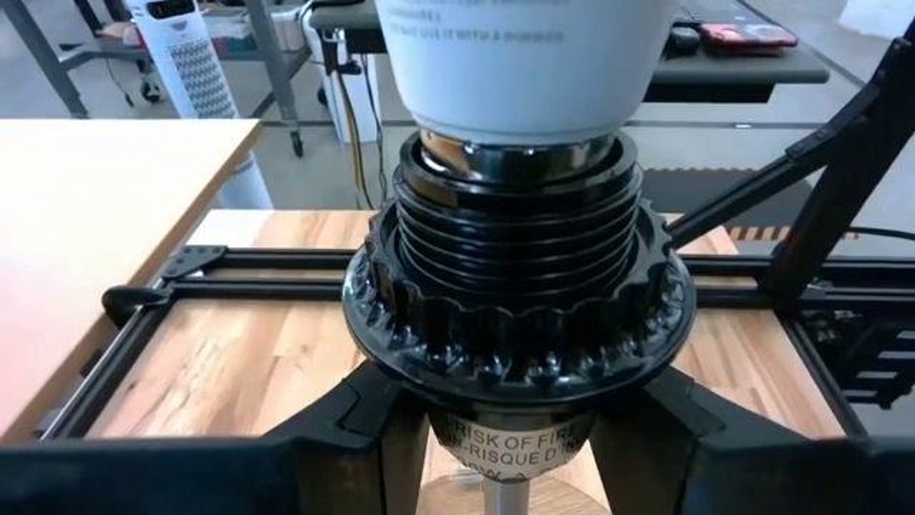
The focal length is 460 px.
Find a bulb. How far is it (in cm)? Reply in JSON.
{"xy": [522, 72], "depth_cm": 5.4}
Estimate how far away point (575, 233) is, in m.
0.063
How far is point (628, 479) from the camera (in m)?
0.074
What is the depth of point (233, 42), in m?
2.225
